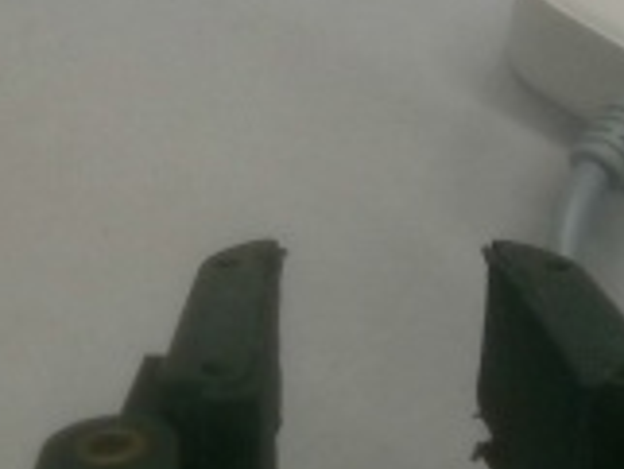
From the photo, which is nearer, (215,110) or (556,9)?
(556,9)

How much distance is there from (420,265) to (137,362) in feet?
0.20

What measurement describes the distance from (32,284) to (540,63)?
4.46 inches

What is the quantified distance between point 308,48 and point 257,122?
0.02 meters

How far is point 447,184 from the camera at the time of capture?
176 millimetres

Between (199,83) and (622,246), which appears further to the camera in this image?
(199,83)

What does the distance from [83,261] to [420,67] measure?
85 millimetres

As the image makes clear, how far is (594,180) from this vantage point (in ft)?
0.51

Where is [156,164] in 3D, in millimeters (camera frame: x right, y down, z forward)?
(-34, -15, 183)

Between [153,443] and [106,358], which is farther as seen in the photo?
[106,358]

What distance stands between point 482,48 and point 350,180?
0.04 metres

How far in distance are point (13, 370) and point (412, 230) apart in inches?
3.34

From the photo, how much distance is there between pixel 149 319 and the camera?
0.552ft

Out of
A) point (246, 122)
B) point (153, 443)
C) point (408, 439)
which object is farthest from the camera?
point (246, 122)

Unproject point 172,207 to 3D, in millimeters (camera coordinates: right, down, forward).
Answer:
(-30, -6, 178)

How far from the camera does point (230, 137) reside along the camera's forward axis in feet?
0.60

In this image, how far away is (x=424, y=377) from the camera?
0.16 m

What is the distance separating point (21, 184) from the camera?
0.18m

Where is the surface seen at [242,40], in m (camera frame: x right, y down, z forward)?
(-0.016, -0.044, 0.194)

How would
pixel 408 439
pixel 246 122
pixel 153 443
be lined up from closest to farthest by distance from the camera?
pixel 153 443
pixel 408 439
pixel 246 122

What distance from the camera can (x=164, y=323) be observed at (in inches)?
6.61

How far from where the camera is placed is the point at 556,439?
0.260 feet

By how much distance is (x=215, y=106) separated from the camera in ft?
0.61
